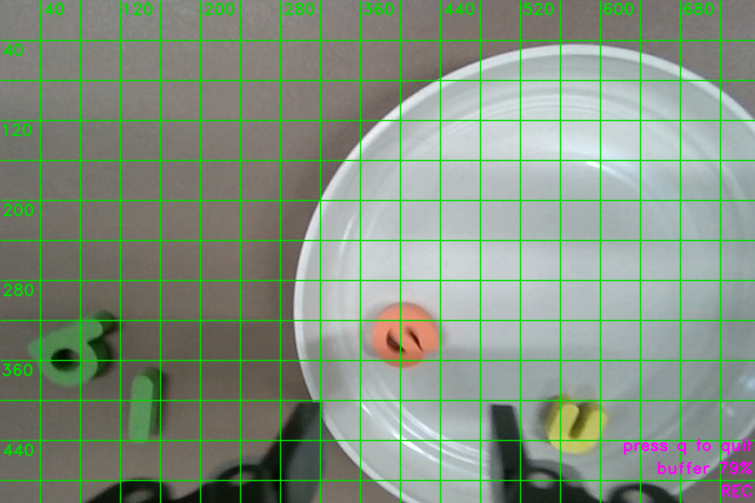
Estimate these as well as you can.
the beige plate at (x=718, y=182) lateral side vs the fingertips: Right.
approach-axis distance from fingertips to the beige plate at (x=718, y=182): 52 millimetres.
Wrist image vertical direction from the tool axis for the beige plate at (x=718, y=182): Up.
